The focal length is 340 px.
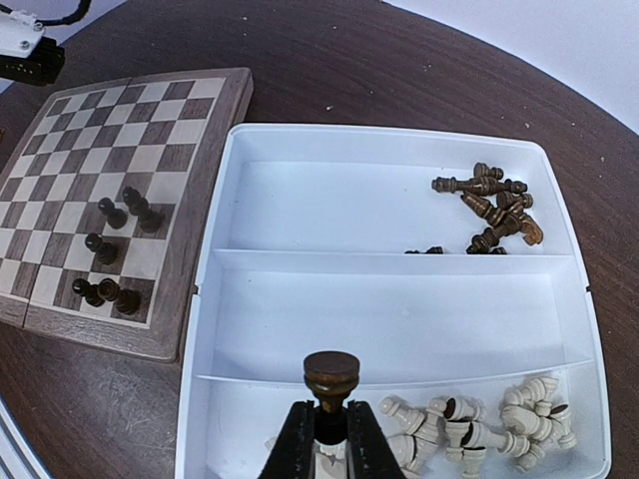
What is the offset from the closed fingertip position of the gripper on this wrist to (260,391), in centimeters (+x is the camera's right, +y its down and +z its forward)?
(-4.2, 4.3, 10.4)

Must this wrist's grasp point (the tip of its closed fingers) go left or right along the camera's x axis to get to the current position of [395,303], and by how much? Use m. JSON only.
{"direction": "right", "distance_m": 0.047}

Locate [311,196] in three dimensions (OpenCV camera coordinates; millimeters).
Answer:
(-11, -32, 266)

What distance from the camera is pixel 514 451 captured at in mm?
164

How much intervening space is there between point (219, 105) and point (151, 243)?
0.481 ft

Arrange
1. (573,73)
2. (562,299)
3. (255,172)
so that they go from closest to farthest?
(562,299) → (255,172) → (573,73)

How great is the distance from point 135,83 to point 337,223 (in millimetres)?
280

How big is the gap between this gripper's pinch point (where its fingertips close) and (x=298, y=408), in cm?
1.3

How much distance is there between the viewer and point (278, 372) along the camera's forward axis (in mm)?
202

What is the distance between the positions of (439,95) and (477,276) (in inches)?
8.42

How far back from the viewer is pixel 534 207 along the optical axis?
0.844 ft

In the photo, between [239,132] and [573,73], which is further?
[573,73]

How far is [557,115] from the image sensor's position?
33.9 cm

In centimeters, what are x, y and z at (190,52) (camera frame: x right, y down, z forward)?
(-17.9, -24.4, 38.0)

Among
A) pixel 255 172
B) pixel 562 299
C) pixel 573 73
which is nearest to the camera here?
pixel 562 299

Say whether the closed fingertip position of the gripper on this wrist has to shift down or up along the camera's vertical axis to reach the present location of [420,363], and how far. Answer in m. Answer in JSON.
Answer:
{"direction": "down", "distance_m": 0.029}

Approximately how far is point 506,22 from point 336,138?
0.39 m

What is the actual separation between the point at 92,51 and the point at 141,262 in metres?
0.46

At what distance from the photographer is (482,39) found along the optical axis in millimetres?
432

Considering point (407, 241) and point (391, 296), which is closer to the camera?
point (391, 296)

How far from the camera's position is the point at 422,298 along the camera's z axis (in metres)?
0.23

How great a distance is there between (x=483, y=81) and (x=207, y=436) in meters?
0.46

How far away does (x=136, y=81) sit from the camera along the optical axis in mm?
313

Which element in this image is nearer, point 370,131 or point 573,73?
point 370,131

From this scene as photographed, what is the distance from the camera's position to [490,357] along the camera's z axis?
20.6 cm

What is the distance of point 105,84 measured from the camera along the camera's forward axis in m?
0.32

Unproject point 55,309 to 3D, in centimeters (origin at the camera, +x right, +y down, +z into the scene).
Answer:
(-20.0, 5.4, 19.2)
